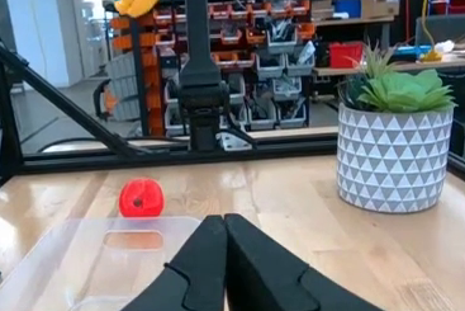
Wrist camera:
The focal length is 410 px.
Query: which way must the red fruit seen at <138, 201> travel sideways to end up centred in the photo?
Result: right
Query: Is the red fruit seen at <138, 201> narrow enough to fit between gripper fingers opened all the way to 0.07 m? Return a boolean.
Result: True
